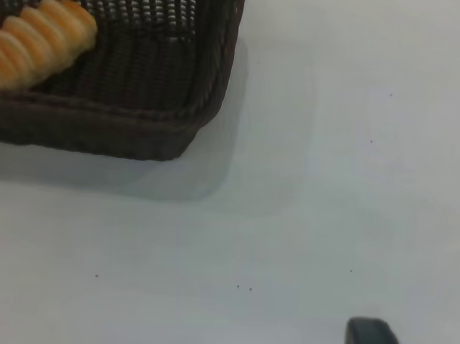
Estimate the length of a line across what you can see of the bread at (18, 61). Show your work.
Real span ≈ 5.4 cm
Opposite edges: (0, 28), (32, 86)
Apparent span = sqrt((32 - 0)^2 + (86 - 28)^2) = 66 px
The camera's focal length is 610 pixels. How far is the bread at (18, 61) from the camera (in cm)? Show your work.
Depth = focal length * real span / apparent span = 610 * 5.4 / 66 = 49.9 cm
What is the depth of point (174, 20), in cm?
57.2
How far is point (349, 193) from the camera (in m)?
0.50
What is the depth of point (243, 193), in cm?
50.1
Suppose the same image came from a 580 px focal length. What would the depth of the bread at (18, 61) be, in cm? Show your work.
Depth = focal length * real span / apparent span = 580 * 5.4 / 66 = 47.5 cm
